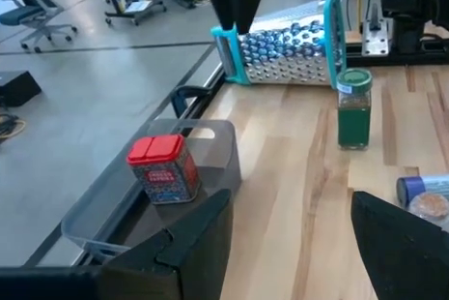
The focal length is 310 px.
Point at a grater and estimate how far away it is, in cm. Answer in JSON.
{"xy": [291, 49], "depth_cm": 53.7}
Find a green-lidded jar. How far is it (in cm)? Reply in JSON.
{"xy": [354, 78], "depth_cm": 39.2}
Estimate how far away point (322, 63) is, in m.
0.526
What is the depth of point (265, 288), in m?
0.317
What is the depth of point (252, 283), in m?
0.324
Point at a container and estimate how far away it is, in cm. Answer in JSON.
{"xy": [159, 159], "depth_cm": 37.0}
